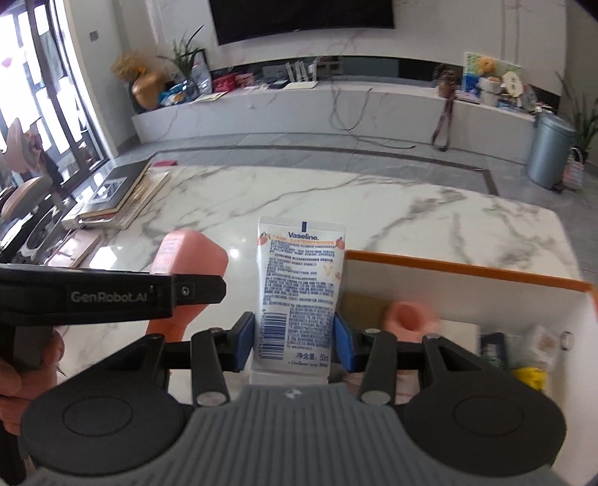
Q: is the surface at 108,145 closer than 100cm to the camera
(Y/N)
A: N
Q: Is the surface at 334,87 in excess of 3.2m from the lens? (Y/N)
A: N
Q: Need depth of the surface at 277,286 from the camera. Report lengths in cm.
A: 14.1cm
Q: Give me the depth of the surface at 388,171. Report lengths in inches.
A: 51.9in
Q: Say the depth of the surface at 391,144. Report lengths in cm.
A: 152.7cm
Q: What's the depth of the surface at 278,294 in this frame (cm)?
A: 14.0cm
